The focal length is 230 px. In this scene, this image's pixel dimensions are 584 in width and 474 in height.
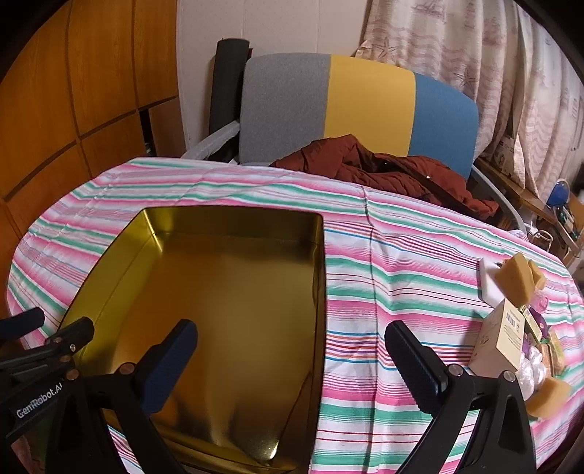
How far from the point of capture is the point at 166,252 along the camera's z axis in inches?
11.53

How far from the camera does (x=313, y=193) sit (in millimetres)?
404

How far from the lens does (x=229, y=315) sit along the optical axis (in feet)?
0.758

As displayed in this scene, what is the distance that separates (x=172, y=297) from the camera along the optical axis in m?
0.242

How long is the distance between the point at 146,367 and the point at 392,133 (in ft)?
3.404

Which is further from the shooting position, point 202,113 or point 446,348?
point 202,113

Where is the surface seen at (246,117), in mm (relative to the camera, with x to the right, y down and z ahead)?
(-196, -618, 861)

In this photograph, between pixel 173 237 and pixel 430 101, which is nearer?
pixel 173 237

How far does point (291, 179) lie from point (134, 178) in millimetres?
438

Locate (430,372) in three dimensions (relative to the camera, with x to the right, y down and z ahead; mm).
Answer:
(52, 44, 63)

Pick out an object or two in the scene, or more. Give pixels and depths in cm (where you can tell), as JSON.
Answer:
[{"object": "tablecloth", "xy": [402, 255], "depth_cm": 30.1}, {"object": "white block", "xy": [487, 281]}, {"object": "cardboard box", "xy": [500, 339]}, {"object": "dark red jacket", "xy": [383, 175], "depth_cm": 52.8}]

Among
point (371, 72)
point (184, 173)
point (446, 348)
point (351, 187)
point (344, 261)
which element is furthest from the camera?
point (371, 72)

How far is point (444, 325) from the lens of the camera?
220 mm

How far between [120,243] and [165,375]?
269mm

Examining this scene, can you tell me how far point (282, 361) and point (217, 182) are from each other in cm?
37.8

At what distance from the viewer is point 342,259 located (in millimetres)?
286

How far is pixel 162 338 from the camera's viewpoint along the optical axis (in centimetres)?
20.5

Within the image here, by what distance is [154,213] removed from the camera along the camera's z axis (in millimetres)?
298
